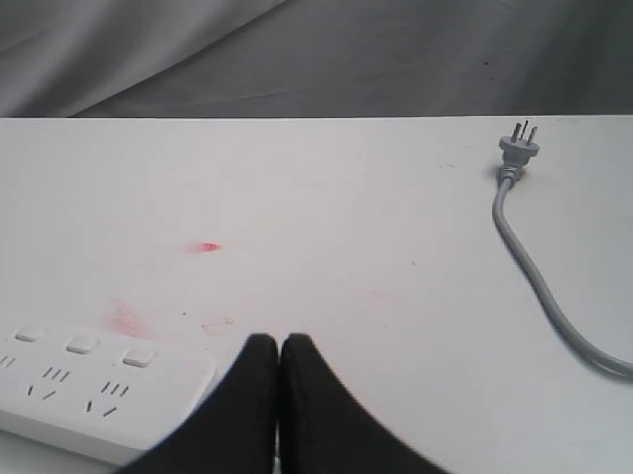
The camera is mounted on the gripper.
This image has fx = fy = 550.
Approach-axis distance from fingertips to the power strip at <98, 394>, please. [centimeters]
around 16 centimeters
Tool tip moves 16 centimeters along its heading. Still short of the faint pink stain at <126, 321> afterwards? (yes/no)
yes
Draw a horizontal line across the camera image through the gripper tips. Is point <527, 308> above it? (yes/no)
yes
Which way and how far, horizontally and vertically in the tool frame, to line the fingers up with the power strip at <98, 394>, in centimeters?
left by 10 centimeters, down by 11 centimeters
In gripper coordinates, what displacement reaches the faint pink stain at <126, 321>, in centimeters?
left by 10 centimeters, down by 12 centimeters, forward by 26 centimeters
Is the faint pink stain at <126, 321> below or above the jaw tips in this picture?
above
